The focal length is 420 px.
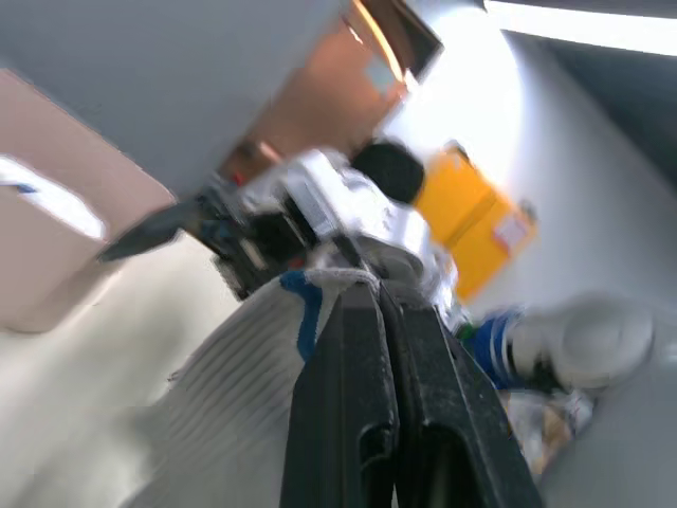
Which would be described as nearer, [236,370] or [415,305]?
[415,305]

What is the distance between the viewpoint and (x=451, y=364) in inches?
2.54

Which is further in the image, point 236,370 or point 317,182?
point 317,182

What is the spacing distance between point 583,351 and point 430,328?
0.849ft

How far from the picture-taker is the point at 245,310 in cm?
12.3

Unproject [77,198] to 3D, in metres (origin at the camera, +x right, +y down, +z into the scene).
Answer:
(-0.266, -0.055, 0.421)

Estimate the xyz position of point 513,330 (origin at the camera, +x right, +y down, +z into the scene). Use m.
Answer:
(0.136, 0.061, 0.324)

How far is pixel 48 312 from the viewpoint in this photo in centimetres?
30.7

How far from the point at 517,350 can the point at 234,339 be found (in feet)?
0.84

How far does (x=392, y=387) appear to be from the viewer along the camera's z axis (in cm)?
6.0

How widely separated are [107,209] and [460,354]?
444mm

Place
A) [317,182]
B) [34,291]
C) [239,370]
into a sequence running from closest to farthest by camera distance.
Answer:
[239,370], [317,182], [34,291]

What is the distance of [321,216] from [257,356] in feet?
0.29

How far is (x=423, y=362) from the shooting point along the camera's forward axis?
0.209 ft

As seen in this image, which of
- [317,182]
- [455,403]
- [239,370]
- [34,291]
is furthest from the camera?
[34,291]

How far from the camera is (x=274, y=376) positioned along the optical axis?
0.12 meters

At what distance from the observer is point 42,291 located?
0.29 metres

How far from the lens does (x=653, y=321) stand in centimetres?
27.3

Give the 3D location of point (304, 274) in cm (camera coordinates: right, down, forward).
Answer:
(-0.9, 0.6, 10.9)

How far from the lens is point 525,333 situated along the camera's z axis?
315mm

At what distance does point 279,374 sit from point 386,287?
1.97 inches

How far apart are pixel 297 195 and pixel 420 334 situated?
141 mm

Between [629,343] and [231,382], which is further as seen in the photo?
[629,343]
